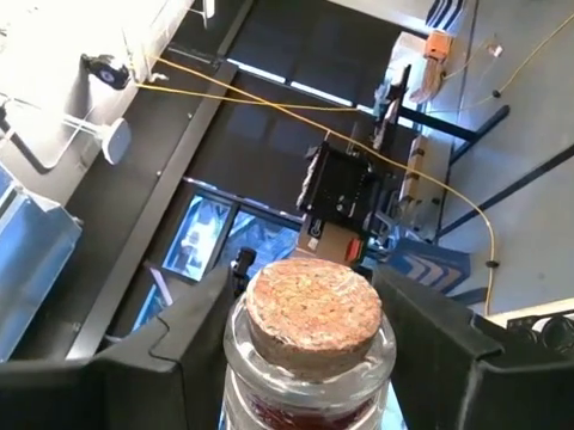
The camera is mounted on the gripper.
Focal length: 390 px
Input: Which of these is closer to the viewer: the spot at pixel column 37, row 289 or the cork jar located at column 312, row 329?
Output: the cork jar located at column 312, row 329
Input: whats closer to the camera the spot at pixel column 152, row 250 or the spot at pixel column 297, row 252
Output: the spot at pixel column 297, row 252
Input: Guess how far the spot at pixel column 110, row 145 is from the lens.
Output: around 243 cm
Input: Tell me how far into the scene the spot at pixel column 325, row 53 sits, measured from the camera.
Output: around 446 cm
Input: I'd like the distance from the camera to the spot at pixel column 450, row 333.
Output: around 7 cm
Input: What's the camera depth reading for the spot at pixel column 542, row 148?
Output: around 226 cm
